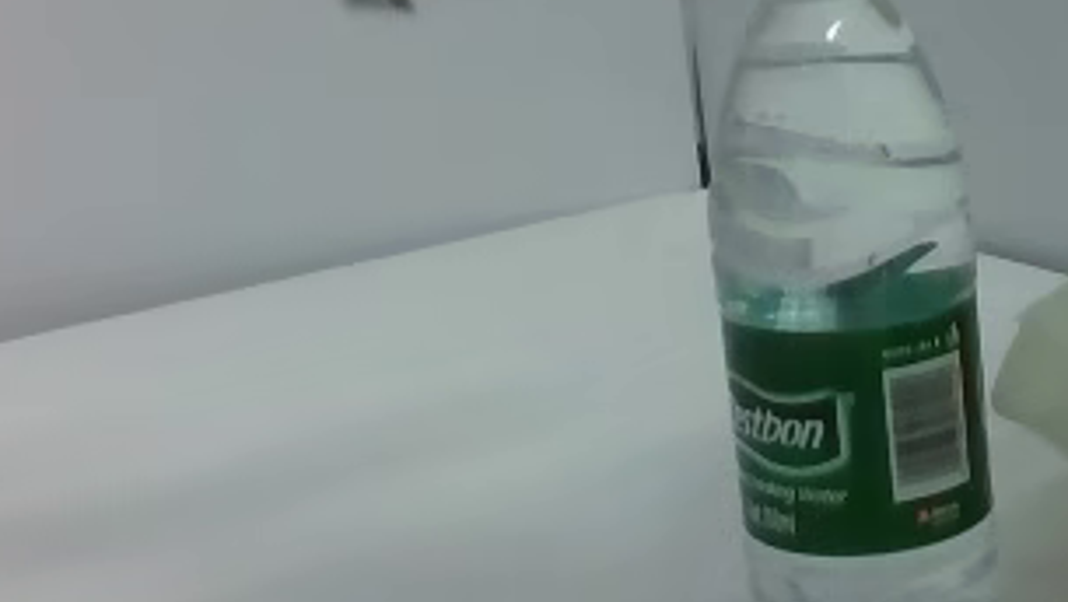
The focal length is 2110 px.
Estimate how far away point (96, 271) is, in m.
0.878
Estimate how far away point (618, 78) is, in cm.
98.0
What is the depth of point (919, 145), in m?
0.465
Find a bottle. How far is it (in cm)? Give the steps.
Location: (842, 204)
Endpoints: (720, 282), (975, 256)
Size in the image = √((975 - 720)² + (282 - 256)²) = 256 px
Actual size ≈ 5.7 cm
Depth = focal length · actual size / size in the image = 2110 · 5.7 / 256 = 47.0 cm
